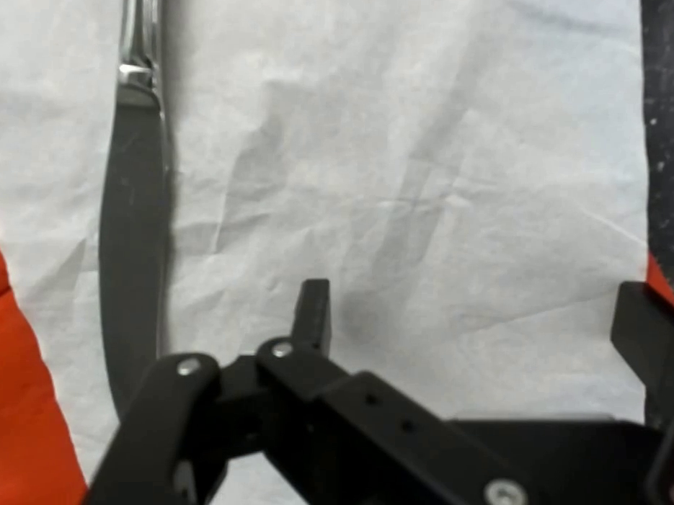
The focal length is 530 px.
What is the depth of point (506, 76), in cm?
15.0
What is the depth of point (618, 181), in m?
0.155
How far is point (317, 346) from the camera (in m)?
0.125
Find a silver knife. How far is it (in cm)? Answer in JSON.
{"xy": [136, 186], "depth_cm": 16.4}
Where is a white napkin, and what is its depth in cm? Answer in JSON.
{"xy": [405, 120], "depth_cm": 15.5}
